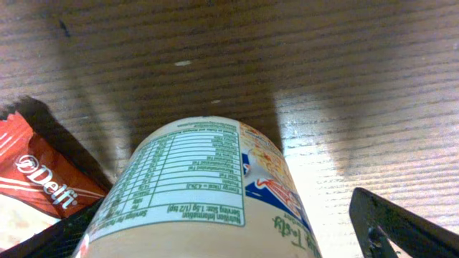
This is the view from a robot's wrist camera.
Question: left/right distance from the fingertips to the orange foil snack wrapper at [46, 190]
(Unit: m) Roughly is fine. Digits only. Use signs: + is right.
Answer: -0.06

